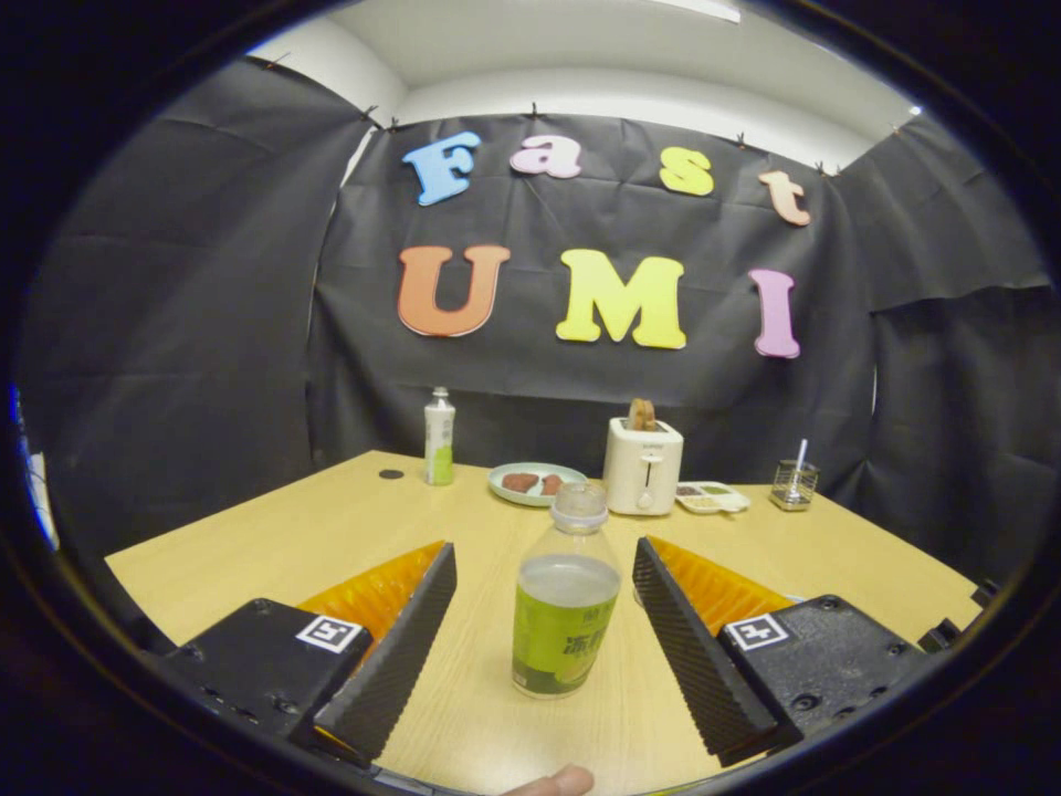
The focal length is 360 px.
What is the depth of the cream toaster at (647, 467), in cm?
60.8
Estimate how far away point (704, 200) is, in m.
0.85
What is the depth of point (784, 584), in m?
0.31
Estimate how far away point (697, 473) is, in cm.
86.6
